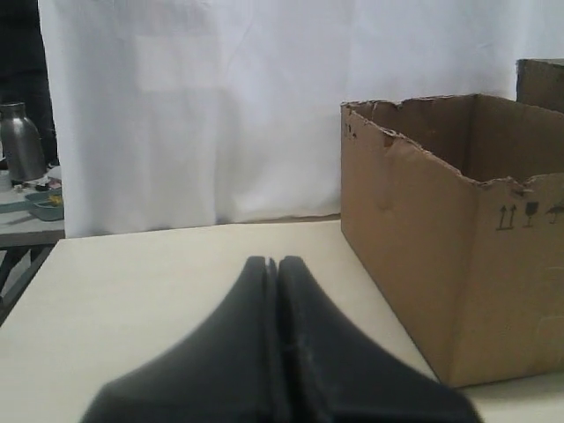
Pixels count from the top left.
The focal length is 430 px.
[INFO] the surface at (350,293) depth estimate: 52.2 cm
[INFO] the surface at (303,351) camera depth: 7.1 cm
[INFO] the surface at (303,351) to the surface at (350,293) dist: 46.8 cm
